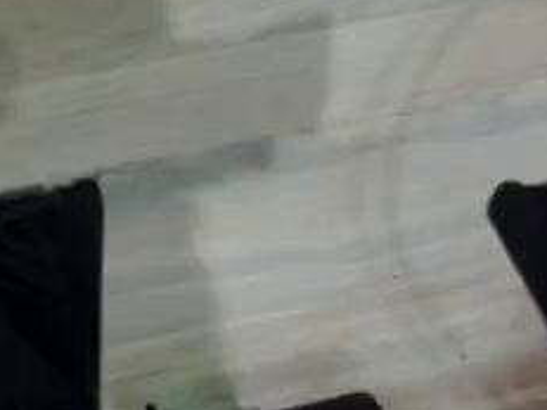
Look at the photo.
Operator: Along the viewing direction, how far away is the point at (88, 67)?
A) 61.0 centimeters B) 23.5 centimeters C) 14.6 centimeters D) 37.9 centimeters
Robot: D)
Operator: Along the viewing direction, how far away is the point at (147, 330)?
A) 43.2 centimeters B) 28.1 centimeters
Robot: A)
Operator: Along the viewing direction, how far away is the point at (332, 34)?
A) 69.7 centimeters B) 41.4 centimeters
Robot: B)
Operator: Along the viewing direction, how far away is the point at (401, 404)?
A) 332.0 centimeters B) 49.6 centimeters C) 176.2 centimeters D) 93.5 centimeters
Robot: B)
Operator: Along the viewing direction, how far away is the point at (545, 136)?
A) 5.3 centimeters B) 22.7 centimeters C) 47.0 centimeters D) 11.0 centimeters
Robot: C)
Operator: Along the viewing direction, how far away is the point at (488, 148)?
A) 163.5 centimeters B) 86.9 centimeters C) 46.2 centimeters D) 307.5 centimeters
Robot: C)
